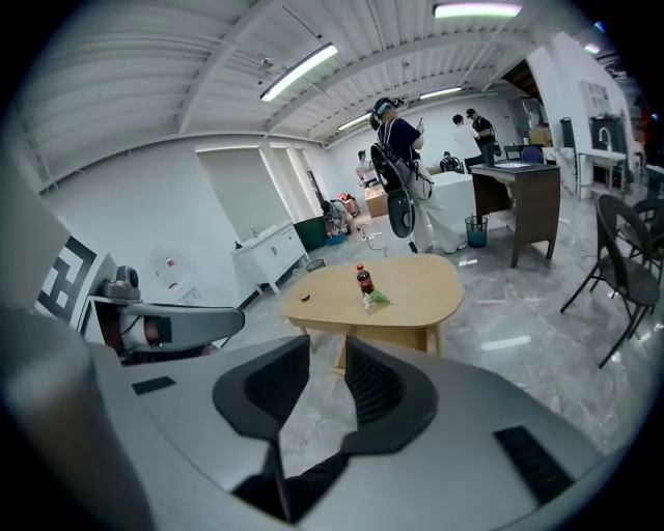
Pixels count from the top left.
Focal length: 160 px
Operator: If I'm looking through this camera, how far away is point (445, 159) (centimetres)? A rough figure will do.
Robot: 310
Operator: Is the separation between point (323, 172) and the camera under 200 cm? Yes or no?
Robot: No.
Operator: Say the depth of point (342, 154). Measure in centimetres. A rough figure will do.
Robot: 471
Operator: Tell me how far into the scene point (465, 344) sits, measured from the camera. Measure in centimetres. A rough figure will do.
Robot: 66
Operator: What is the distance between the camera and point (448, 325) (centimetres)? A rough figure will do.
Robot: 82
